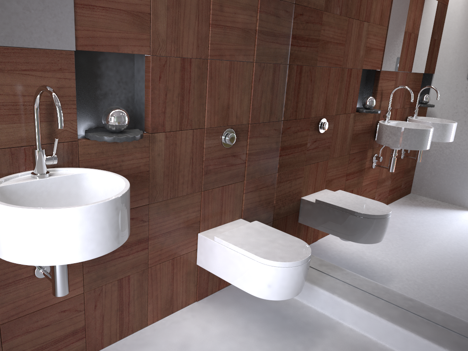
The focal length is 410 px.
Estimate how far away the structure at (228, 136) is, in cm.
205.5
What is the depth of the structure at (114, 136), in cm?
159.4
